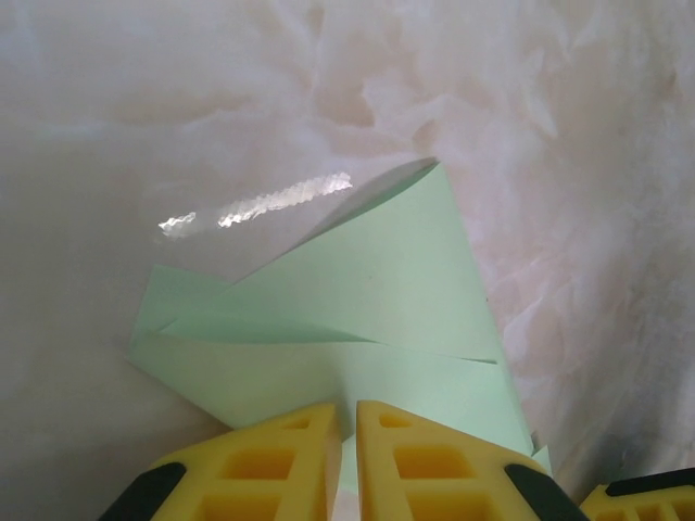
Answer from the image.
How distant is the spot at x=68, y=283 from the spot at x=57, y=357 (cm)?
1.2 centimetres or so.

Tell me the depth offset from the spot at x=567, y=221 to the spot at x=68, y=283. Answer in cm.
I'd say -7.2 centimetres.

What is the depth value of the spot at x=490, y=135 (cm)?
Around 11.3 centimetres.

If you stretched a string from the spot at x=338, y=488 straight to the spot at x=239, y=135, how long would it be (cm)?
The distance is about 7.9 centimetres.

